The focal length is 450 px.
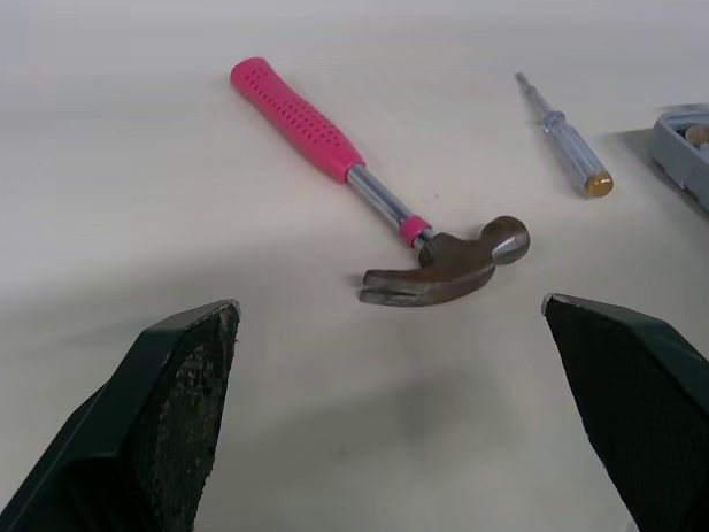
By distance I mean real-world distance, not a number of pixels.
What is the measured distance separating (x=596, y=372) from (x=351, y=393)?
0.235 ft

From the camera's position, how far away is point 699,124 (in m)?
0.253

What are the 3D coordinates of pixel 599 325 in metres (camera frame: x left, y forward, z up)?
(-0.044, 0.081, -0.011)

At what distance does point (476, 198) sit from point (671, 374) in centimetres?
14.6

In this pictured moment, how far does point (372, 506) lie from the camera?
0.384 ft

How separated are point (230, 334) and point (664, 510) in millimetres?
80

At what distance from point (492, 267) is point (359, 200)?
6.2cm

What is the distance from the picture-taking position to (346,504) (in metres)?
0.116

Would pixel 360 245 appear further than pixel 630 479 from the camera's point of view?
Yes

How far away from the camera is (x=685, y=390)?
6.1 cm

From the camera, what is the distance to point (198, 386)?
7.6 cm

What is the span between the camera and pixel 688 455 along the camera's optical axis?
6.1cm

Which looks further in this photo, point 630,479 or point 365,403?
point 365,403

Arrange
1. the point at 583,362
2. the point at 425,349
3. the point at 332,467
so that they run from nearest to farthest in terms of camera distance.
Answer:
the point at 583,362 < the point at 332,467 < the point at 425,349

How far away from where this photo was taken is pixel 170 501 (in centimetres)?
6.4

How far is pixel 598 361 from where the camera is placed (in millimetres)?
82

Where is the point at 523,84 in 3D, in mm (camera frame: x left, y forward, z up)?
(-104, 277, 111)

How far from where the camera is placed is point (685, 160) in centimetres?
23.5

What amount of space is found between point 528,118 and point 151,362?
9.65 inches

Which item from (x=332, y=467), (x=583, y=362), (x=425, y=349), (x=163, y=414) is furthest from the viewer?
(x=425, y=349)

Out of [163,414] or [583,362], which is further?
[583,362]

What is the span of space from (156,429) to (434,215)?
15.0 centimetres

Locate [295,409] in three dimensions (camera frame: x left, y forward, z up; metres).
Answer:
(0.016, 0.127, -0.040)
